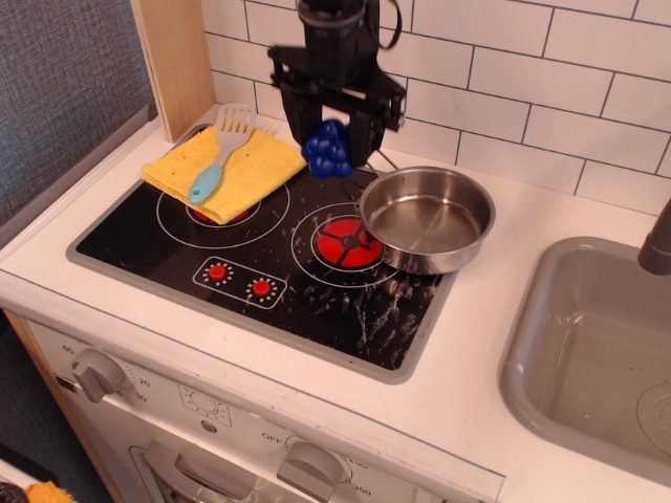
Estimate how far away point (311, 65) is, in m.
0.407
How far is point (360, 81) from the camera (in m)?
0.407
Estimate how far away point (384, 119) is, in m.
0.414
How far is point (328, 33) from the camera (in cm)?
37.1
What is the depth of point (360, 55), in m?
0.406
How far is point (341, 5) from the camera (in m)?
0.363
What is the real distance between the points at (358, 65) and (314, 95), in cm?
4.1
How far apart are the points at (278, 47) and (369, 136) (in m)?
0.089
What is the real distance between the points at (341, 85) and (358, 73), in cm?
1.6
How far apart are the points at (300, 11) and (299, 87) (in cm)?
6.4
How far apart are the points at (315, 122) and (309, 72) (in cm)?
5.9
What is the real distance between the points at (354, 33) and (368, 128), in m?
0.060
